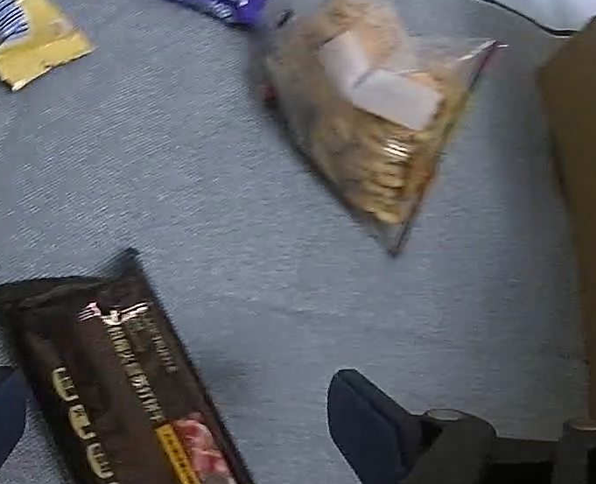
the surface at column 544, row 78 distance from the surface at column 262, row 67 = 165 mm
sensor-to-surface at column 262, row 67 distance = 264 mm
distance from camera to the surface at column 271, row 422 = 203 mm
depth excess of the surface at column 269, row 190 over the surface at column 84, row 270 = 38 mm
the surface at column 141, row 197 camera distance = 221 mm
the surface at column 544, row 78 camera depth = 330 mm
